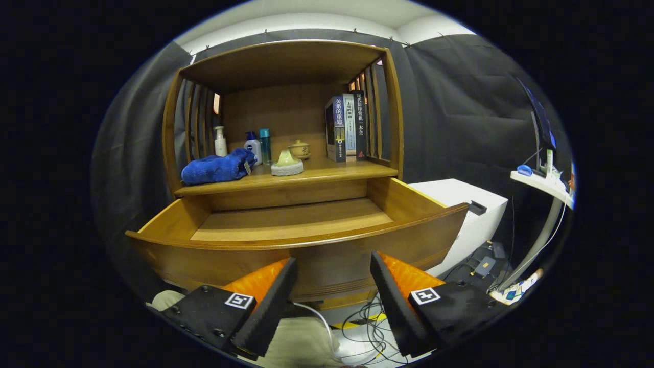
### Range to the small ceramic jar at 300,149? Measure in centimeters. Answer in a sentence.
The distance from the camera to the small ceramic jar at 300,149 is 57.1 centimeters.

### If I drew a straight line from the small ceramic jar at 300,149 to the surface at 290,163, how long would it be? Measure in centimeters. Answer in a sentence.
As the crow flies, the small ceramic jar at 300,149 to the surface at 290,163 is 22.4 centimeters.

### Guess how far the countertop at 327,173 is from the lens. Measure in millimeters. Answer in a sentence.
Along the camera's viewing axis, the countertop at 327,173 is 368 millimeters out.

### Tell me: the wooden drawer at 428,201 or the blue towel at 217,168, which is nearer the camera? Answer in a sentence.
Of the wooden drawer at 428,201 and the blue towel at 217,168, the one in front from the camera's view is the wooden drawer.

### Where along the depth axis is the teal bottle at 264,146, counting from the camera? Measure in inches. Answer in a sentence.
Seen from the camera, the teal bottle at 264,146 lies at a depth of 21.5 inches.

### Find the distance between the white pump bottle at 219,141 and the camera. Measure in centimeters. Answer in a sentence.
The white pump bottle at 219,141 appears at a camera distance of 48.4 centimeters.

